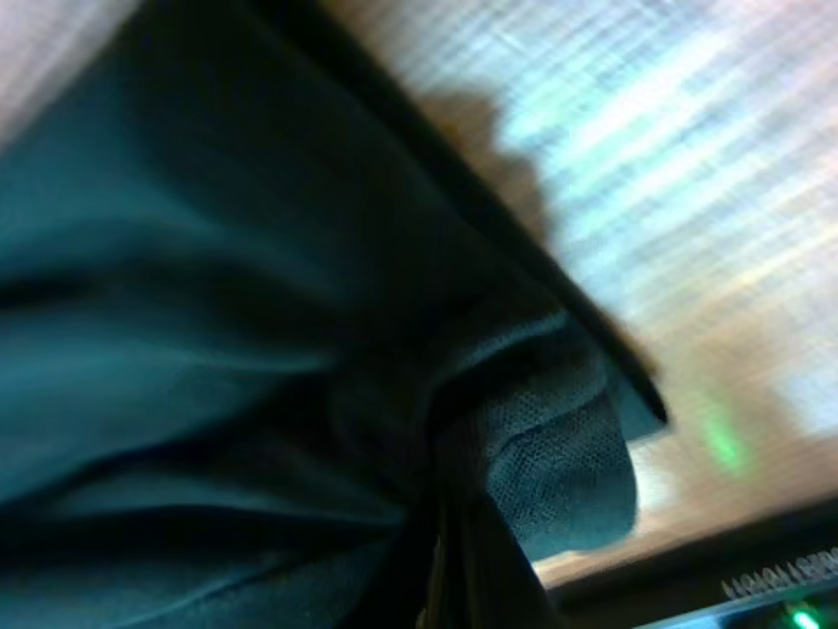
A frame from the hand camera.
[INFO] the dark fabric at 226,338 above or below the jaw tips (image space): above
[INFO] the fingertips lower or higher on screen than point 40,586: higher
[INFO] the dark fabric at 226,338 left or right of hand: left
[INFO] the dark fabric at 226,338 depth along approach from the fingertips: 0.04 metres
